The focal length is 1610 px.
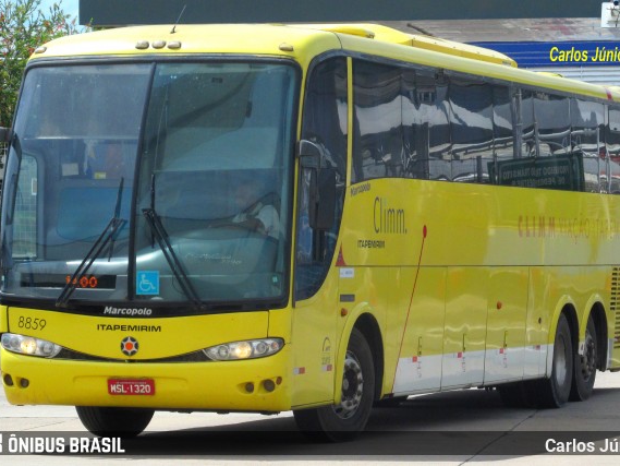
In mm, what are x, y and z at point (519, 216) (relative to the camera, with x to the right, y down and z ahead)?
(2181, -170, 16737)

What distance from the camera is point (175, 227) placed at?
476 inches

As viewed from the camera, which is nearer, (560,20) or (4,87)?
(4,87)

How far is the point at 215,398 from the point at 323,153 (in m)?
2.10

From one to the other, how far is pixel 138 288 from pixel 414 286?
3.16 metres

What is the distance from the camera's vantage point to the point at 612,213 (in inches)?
778

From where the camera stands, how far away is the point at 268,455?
12.4 m

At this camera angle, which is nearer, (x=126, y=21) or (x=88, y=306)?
(x=88, y=306)

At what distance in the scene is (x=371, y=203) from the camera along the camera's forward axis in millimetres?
13399

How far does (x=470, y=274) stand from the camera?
50.8ft

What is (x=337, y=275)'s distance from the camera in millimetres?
12727

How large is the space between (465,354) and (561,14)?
834 inches

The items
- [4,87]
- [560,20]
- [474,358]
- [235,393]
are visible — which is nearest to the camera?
[235,393]

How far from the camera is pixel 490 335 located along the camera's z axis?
1599 centimetres

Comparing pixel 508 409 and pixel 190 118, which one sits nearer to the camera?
pixel 190 118

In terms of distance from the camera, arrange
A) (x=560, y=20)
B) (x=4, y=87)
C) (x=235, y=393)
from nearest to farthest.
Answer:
(x=235, y=393)
(x=4, y=87)
(x=560, y=20)

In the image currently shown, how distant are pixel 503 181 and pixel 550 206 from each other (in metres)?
1.47

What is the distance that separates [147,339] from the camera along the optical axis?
39.3 feet

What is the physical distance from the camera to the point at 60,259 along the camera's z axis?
12342 millimetres

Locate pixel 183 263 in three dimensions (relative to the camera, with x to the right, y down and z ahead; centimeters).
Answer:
(-95, 23, 1201)

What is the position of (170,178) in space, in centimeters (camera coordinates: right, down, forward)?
(-106, -41, 1218)

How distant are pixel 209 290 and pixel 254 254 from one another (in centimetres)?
43

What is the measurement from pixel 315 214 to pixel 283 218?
27 centimetres
